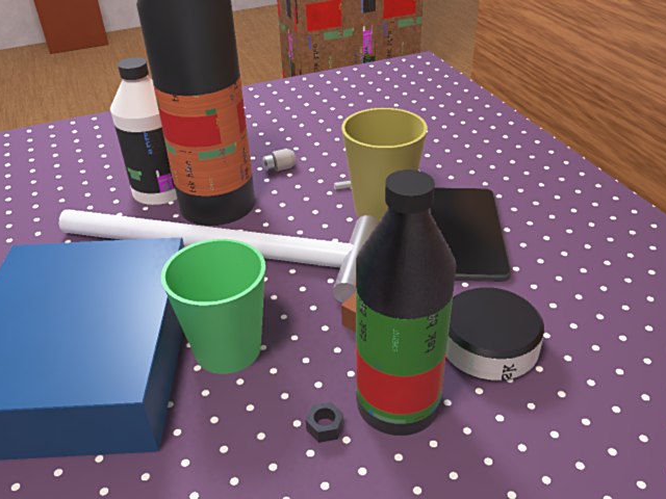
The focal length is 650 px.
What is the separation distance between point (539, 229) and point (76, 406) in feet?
1.609

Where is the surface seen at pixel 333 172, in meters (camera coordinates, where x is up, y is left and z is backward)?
(0.096, -0.001, -0.805)

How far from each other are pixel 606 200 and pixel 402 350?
42.1 centimetres

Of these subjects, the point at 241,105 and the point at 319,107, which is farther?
the point at 319,107

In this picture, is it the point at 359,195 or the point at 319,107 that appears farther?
the point at 319,107

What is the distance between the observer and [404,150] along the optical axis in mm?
645

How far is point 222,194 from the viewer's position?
0.699 m

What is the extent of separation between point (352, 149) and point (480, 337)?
241mm

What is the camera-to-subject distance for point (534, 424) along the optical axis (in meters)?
0.501

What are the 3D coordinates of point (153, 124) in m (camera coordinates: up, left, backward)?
(0.135, 0.194, -0.699)

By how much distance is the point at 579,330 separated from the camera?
58.0cm

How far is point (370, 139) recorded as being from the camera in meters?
0.722

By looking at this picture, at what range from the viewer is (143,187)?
0.745 meters

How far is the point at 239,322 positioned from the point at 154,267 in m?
0.113

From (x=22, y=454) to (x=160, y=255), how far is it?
0.641 ft

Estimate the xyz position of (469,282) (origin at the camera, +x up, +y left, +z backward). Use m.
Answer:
(-0.032, -0.134, -0.635)

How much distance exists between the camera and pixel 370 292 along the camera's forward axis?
42.0 centimetres

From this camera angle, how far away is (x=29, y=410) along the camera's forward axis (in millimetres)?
455

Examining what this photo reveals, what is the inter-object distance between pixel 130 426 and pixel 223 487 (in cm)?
8.0

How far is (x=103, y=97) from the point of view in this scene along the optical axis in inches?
105.48
